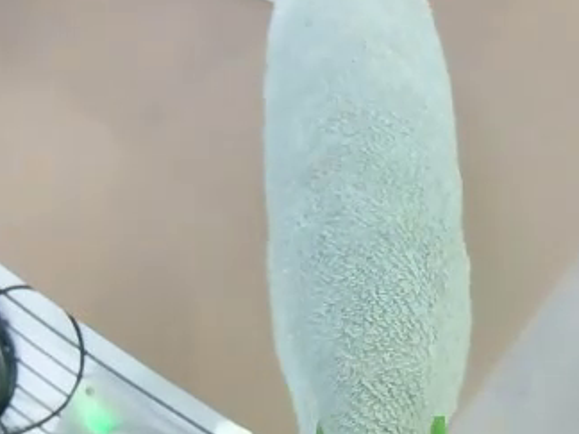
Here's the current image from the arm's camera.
The distance from the grey-teal cone-shaped towel near x=367, y=252 to the spot at pixel x=258, y=65 is 14.6 in.
Comparing how far the spot at pixel x=134, y=417 and the grey-teal cone-shaped towel near x=367, y=252 are from the camera, the farther is the spot at pixel x=134, y=417.
Measured from the camera, the spot at pixel x=526, y=83 is 19.1 in away.
From where the picture was taken, the spot at pixel x=4, y=284 is about 27.0 in away.
The spot at pixel x=4, y=284 and the spot at pixel x=549, y=195 sit about 22.5 in from each other.
The spot at pixel x=549, y=195 sits 19.4 in from the camera.
